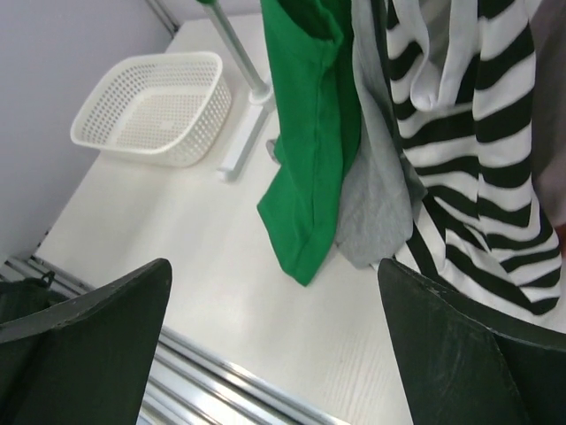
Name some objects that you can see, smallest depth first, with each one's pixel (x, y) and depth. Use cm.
black white striped garment: [462, 72], 20.3 cm
green garment: [309, 42], 28.6 cm
gray garment: [381, 189], 42.4 cm
gray garment: [271, 143], 60.3 cm
white clothes rack: [261, 98], 63.6 cm
white plastic basket: [162, 109], 78.3 cm

